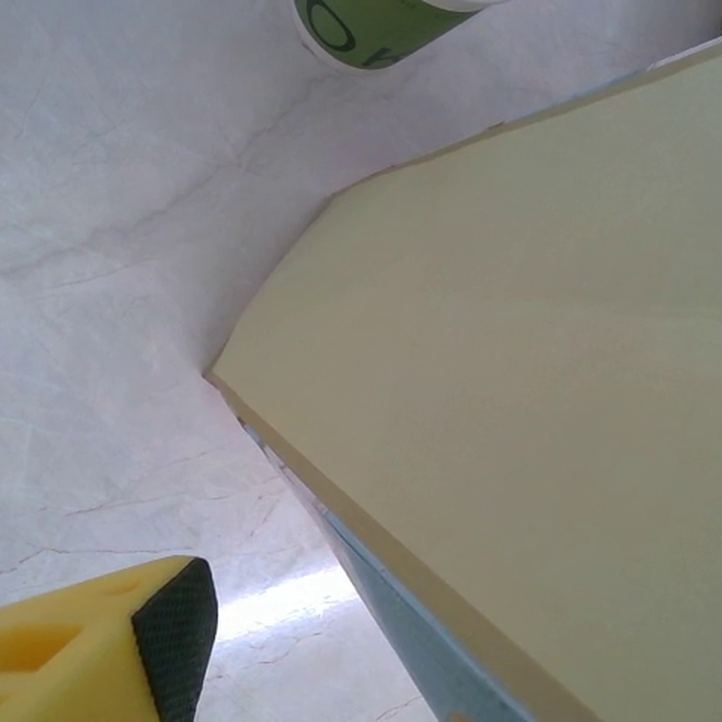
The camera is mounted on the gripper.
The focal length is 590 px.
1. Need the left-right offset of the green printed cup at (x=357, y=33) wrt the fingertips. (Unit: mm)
Left by 27 mm.
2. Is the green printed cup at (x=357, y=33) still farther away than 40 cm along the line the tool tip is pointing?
No.
